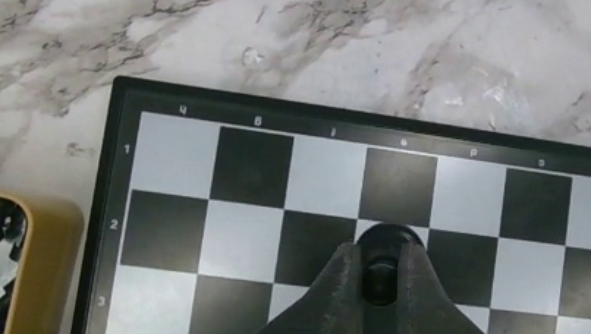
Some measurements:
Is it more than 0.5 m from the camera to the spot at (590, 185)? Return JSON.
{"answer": false}
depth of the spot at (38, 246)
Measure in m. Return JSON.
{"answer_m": 0.25}
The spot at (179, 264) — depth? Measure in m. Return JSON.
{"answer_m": 0.28}
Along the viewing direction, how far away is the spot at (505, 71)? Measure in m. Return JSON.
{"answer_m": 0.29}
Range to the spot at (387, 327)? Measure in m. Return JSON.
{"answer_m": 0.27}
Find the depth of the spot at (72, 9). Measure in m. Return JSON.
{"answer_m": 0.31}
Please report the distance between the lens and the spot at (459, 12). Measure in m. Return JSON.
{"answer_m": 0.30}
